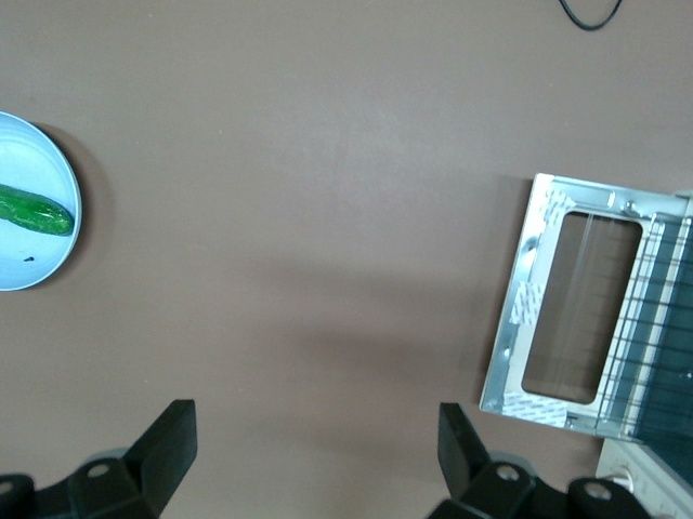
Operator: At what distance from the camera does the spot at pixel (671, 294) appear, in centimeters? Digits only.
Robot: 46.0
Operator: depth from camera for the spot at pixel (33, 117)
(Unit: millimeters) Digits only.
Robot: 533
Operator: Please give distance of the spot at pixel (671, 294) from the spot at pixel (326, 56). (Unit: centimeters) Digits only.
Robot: 48.2
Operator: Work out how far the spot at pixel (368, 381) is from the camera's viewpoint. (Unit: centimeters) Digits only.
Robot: 54.7
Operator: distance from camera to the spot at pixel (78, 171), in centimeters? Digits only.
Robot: 53.8
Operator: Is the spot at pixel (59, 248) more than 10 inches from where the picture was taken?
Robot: yes
